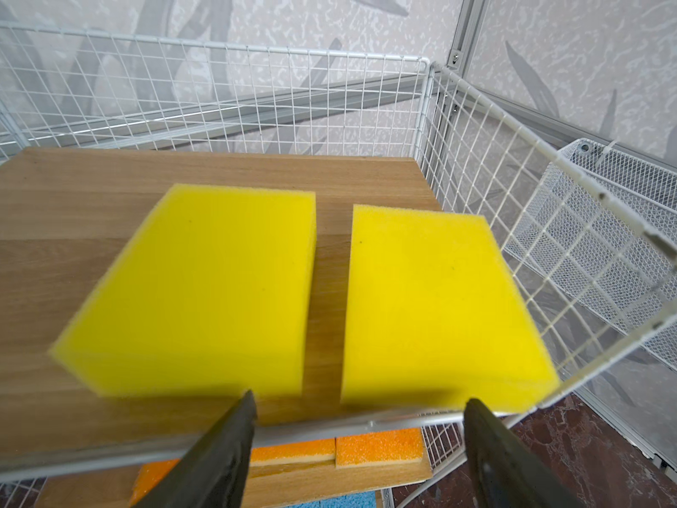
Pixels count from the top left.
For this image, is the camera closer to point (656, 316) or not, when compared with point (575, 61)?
Yep
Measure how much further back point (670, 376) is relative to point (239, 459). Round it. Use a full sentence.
The depth of point (670, 376) minus the depth of point (239, 459) comes out to 0.36m.
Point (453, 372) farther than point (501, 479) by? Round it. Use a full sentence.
The depth gap between point (501, 479) and the farther point (453, 372) is 0.02m.
